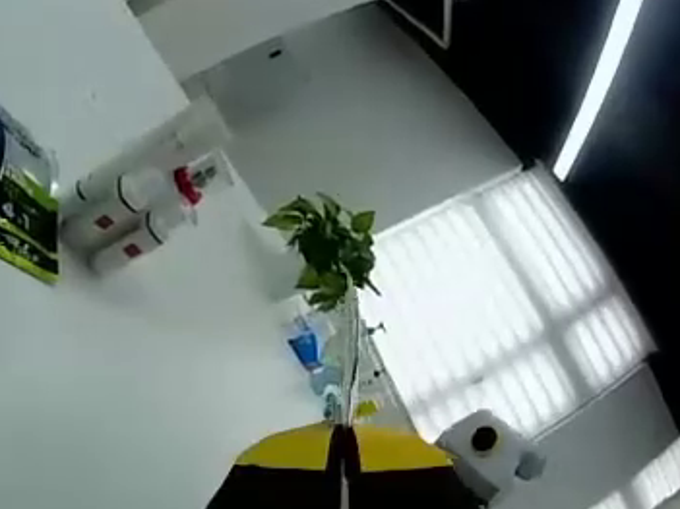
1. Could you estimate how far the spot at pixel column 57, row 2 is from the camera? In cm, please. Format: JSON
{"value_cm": 42.3}
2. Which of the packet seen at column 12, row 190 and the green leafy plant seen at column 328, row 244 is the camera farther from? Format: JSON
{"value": "green leafy plant"}
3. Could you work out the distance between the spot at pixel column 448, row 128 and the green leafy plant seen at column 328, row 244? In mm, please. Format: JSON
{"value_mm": 2174}
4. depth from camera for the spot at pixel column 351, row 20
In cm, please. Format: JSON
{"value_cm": 348.9}
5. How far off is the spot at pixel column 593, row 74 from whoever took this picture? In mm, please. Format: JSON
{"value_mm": 1612}
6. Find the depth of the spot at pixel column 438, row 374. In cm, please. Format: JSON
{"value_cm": 241.1}
